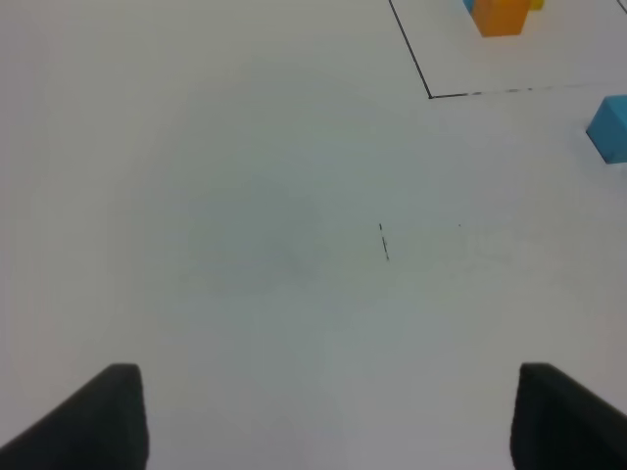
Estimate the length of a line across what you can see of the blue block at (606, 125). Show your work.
Physical size ≈ 5.3 cm
Endpoints: (606, 97), (606, 163)
Apparent size = 163 - 97 = 66 px
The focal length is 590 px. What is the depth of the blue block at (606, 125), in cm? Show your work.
Distance from the camera = focal length * physical size / apparent size = 590 * 5.3 / 66 = 47.4 cm
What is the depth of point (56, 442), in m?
0.095
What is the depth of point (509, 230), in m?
0.450
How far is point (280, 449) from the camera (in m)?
0.347
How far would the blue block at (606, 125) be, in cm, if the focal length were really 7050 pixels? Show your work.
Distance from the camera = focal length * physical size / apparent size = 7050 * 5.3 / 66 = 566.1 cm
